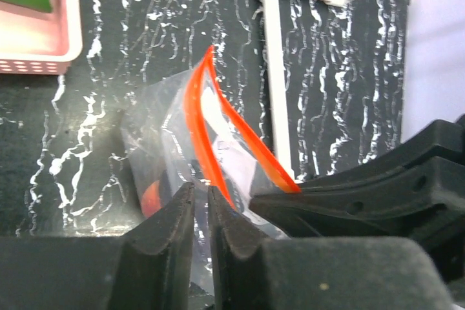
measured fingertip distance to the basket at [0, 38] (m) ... 0.329
